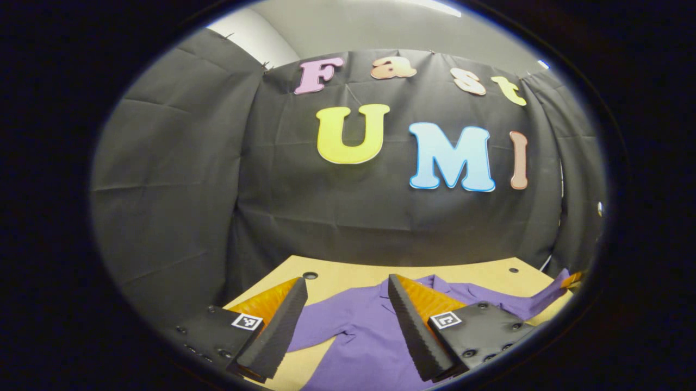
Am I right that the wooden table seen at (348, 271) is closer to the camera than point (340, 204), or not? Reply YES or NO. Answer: YES
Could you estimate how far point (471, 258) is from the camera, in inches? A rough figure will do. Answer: 24 inches
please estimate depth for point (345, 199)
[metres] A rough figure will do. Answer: 0.79 metres
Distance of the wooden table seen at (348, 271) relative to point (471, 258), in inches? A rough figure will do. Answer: 23 inches
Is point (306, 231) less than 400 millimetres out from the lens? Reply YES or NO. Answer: NO
